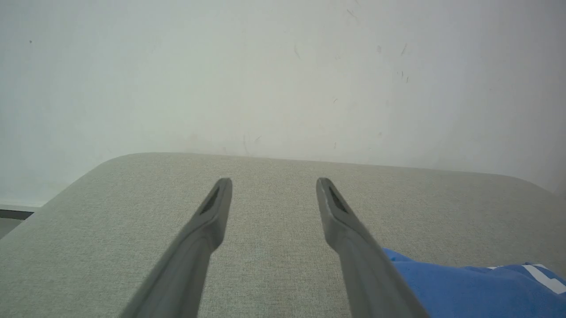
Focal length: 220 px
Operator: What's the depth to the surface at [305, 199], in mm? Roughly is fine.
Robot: 341
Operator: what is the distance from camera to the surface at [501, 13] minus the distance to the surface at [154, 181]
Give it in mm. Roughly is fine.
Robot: 134
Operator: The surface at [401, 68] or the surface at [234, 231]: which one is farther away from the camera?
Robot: surface at [401, 68]
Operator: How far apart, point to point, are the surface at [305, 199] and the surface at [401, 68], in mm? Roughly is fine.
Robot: 458
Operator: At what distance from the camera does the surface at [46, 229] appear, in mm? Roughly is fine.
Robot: 265
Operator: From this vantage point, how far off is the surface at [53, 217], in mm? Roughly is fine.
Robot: 285
